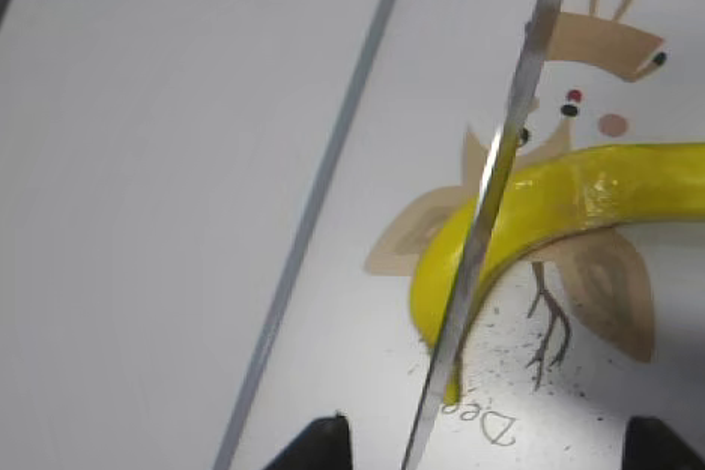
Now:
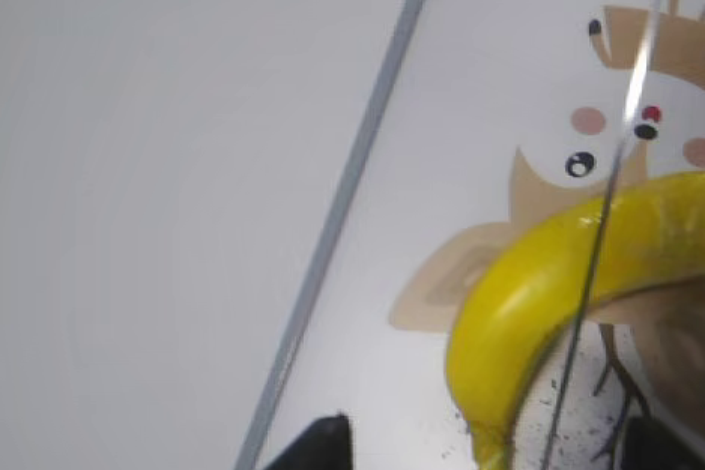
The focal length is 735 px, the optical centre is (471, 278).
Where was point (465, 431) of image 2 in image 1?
[426, 352]
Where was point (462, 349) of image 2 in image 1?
[424, 283]
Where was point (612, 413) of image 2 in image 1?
[541, 330]
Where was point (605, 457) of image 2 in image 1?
[536, 364]
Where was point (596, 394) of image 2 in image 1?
[529, 316]
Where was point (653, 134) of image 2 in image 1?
[575, 112]
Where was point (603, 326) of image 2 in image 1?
[535, 264]
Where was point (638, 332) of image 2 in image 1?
[561, 267]
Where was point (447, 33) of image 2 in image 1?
[408, 27]
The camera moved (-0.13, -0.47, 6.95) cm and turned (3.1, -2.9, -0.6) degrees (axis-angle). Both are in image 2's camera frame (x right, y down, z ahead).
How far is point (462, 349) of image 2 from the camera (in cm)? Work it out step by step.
Same point in image 1: (424, 283)
Lens distortion: small
Without the rotation = (424, 283) rotated by (-3.1, 2.9, 0.6) degrees = (461, 322)
Parallax in y = 322 − 349 = -27 px
Pixels from centre = 322 − 278 = 44 px
Depth = (focal length × move down − pixels from centre × move ahead) / parallax = (735 × (-0.47) − 44 × 6.95) / (-27) = (-345.45 − 305.8) / (-27) = -651.25 / (-27) = 24.1 cm
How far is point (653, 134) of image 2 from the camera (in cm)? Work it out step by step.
Same point in image 1: (575, 112)
Lens distortion: small
Without the rotation = (575, 112) rotated by (-3.1, 2.9, 0.6) degrees = (613, 153)
Parallax in x = 613 − 653 = -40 px
Pixels from centre = 613 − 471 = 142 px
Depth = (focal length × move right − pixels from centre × move ahead) / parallax = (735 × (-0.13) − 142 × 6.95) / (-40) = (-95.55 − 986.9) / (-40) = -1082.45 / (-40) = 27.1 cm
